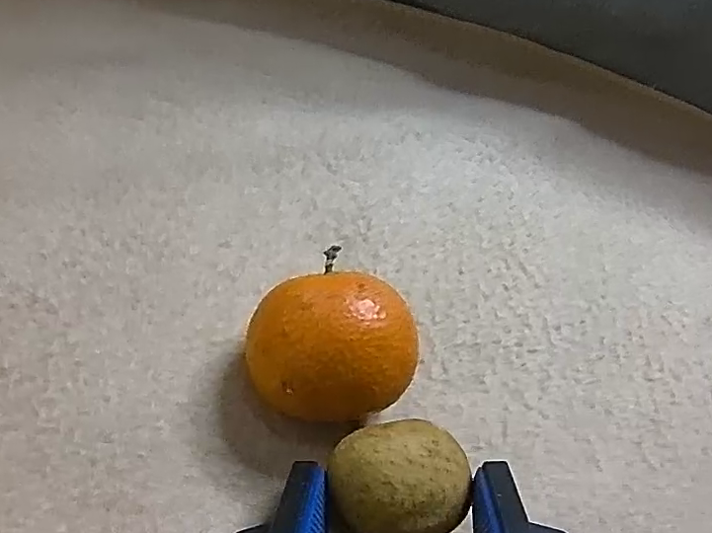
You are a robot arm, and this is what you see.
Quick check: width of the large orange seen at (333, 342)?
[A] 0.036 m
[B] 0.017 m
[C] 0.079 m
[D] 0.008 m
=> [A] 0.036 m
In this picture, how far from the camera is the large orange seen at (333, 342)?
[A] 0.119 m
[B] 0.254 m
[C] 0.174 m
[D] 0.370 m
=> [A] 0.119 m
